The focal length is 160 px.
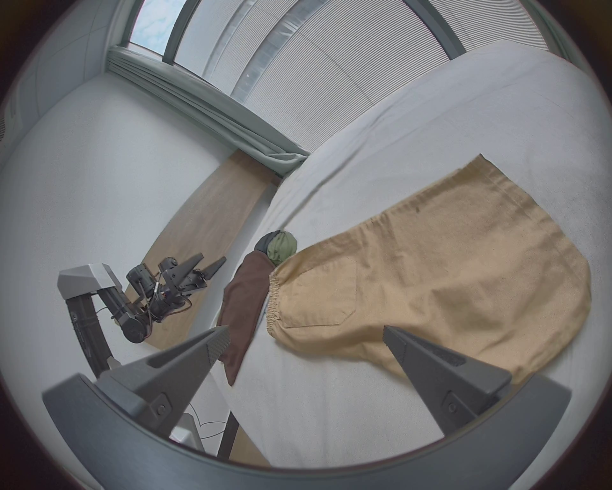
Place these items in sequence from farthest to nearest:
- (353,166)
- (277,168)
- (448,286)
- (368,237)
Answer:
1. (277,168)
2. (353,166)
3. (368,237)
4. (448,286)

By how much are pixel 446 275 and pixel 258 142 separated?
134.9cm

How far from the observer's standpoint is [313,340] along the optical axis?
218 mm

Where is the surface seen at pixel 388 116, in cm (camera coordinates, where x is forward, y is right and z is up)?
(51.0, 32.9, 51.2)

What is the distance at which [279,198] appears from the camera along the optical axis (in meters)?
1.03

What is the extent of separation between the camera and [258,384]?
11.30 inches

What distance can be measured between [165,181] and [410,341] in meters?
1.31

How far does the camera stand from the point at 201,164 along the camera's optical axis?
101.3 centimetres

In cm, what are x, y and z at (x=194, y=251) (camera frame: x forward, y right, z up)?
(83.1, -62.5, -3.4)

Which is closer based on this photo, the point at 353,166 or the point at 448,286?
the point at 448,286

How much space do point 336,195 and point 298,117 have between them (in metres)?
0.92

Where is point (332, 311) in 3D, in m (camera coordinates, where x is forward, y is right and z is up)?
(0.228, 0.039, -0.095)

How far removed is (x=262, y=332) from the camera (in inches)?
15.38

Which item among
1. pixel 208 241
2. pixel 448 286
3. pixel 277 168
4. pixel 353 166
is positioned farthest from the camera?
pixel 277 168

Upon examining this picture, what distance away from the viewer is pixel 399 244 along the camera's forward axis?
0.23m

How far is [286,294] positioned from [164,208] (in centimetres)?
98.6

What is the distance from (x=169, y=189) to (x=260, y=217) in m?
0.66

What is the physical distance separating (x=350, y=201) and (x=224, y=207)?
0.91 m

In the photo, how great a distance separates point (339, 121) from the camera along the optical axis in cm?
95.6

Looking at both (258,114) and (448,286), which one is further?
(258,114)

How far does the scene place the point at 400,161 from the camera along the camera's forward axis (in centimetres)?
32.5

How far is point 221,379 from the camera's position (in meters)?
0.41

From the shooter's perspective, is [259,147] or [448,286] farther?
[259,147]
